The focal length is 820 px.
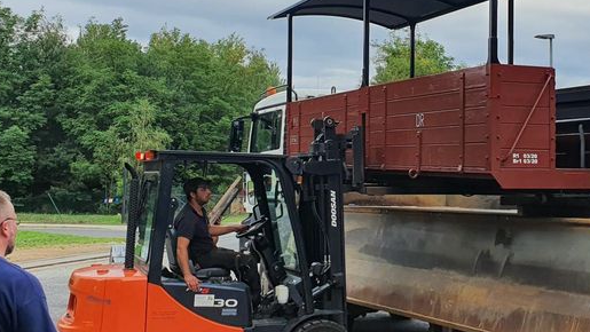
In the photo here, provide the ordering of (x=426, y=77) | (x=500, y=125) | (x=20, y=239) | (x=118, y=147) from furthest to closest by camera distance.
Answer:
(x=118, y=147) → (x=20, y=239) → (x=426, y=77) → (x=500, y=125)

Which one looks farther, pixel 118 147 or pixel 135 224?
pixel 118 147

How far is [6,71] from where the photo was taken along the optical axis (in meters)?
55.6

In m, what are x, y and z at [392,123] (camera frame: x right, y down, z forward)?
(0.93, -0.41, 7.76)

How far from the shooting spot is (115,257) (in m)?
7.90

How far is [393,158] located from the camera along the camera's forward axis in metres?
7.68

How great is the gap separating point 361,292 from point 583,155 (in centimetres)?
327

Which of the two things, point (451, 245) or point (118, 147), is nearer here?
point (451, 245)

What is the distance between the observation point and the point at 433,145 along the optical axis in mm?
6951

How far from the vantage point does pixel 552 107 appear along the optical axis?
6.19 metres

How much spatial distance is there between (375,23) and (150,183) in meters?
5.67

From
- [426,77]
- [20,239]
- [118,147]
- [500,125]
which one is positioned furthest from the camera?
[118,147]

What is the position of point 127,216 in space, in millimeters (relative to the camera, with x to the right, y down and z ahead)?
(-1412, 430, 7210)

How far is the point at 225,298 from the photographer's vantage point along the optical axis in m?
7.11

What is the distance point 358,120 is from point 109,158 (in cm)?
4488

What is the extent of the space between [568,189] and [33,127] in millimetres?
51271

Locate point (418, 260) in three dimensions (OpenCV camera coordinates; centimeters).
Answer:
(129, 99, 851)

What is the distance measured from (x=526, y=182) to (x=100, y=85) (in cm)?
5076

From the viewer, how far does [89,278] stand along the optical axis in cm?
697

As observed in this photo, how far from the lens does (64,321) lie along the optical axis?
7225 millimetres

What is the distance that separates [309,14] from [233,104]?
160 feet

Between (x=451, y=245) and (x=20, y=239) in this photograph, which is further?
(x=20, y=239)

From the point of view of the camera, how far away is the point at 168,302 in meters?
6.96
